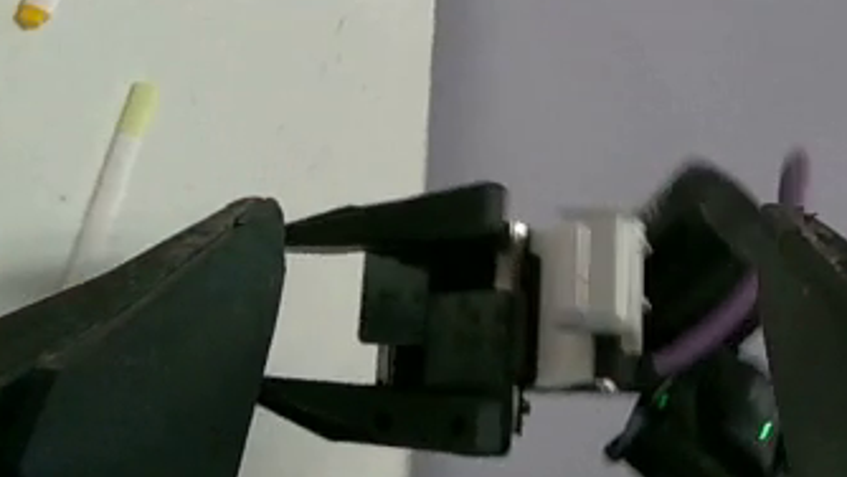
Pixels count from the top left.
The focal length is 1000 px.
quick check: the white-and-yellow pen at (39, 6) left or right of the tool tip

It's left for the white-and-yellow pen at (39, 6).

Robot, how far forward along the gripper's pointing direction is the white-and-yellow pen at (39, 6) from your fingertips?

Approx. 24.8 cm.

